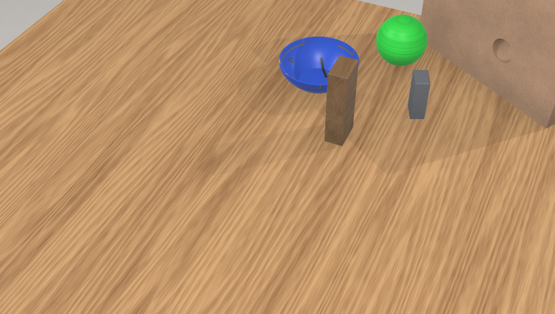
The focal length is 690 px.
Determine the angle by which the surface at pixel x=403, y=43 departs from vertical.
28°

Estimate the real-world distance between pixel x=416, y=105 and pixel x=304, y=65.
153 mm

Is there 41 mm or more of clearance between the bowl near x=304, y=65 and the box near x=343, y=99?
no

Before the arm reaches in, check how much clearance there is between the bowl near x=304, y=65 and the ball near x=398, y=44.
33 mm

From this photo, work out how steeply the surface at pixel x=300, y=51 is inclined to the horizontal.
56°

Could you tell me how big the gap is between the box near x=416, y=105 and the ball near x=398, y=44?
54 mm

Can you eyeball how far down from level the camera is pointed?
45°

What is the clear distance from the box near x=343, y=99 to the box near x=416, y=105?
67 mm

